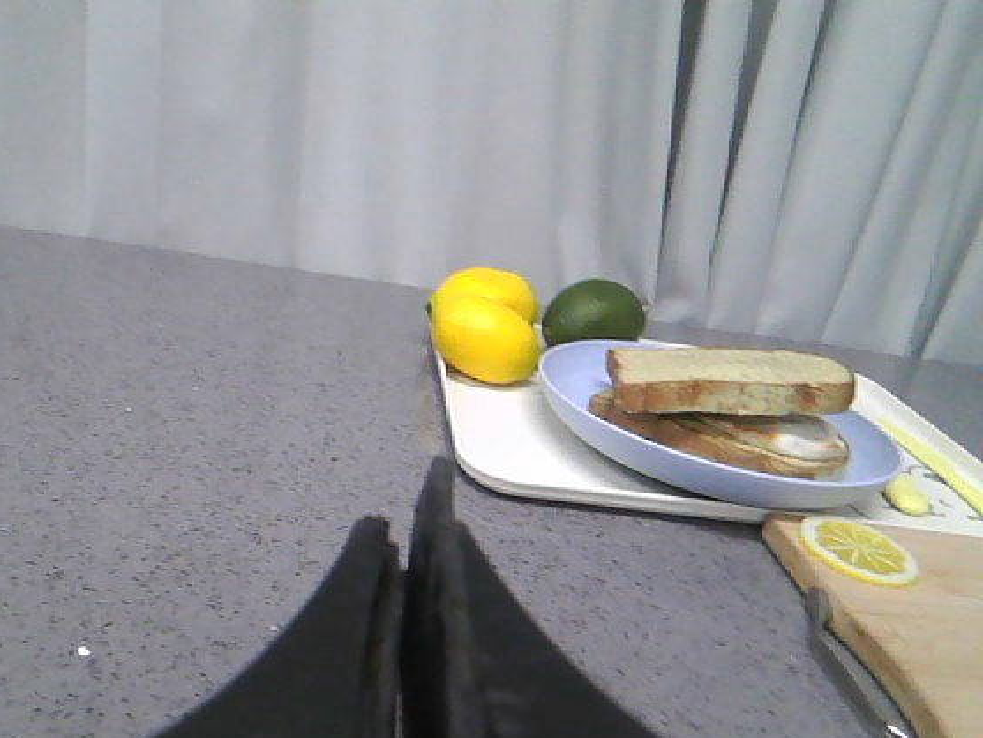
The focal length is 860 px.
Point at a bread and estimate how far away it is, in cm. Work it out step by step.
Location: (733, 378)
Endpoints: (611, 379), (853, 385)
Size in the image = sqrt((853 - 611)^2 + (385 - 379)^2) = 242 px
Real size: about 13.8 cm
Depth = focal length * real size / size in the image = 860 * 13.8 / 242 = 49.0 cm
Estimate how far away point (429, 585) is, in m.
0.107
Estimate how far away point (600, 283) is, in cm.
67.5
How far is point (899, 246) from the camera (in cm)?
82.8
